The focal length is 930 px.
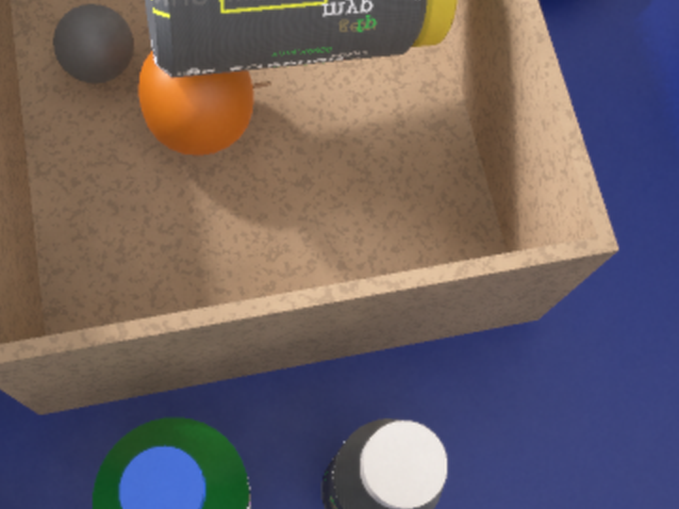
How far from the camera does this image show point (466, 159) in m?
0.522

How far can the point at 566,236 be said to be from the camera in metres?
0.419

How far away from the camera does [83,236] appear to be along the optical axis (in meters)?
0.490

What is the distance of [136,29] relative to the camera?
53.0 cm

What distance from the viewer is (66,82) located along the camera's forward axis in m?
0.517

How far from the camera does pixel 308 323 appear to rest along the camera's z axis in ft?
1.296

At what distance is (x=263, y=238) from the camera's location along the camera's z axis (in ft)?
1.634

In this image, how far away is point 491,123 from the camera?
49.3 cm

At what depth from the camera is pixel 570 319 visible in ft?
1.643
